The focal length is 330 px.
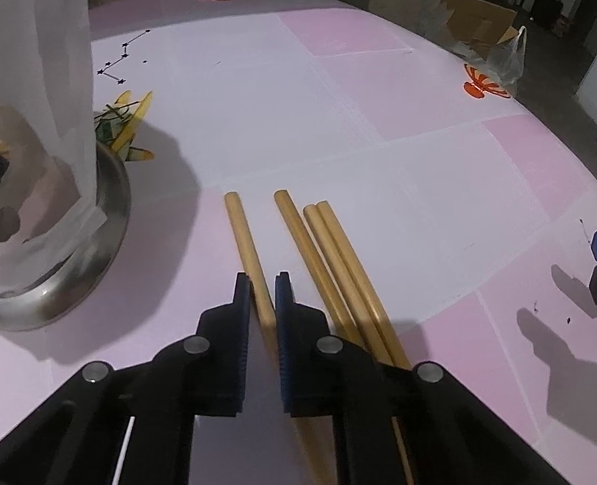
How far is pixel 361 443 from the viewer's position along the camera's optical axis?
0.055 m

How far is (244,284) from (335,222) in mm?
55

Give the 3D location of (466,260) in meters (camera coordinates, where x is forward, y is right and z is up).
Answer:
(0.157, 0.089, -0.012)

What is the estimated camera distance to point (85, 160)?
84 mm

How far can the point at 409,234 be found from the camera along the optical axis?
0.522 ft

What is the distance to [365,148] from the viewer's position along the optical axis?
0.181m

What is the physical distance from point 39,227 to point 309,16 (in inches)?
11.55

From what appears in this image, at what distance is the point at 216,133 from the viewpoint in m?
0.170

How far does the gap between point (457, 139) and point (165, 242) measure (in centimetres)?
19.5

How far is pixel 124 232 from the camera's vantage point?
0.135m

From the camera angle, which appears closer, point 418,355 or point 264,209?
point 418,355

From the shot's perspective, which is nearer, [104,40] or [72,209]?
[72,209]

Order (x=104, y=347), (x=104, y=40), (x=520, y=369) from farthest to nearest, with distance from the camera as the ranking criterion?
(x=104, y=40)
(x=520, y=369)
(x=104, y=347)

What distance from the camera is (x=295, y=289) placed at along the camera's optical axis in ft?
0.451

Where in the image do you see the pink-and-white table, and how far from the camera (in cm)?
(367, 121), 19.3 cm

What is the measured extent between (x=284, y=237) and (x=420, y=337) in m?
0.077

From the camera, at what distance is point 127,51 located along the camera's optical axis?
197mm

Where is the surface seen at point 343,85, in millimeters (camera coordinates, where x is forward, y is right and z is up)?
(208, 34, 108)

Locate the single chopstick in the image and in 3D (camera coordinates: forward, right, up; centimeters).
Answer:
(248,237), at (14.3, -2.2, 0.2)
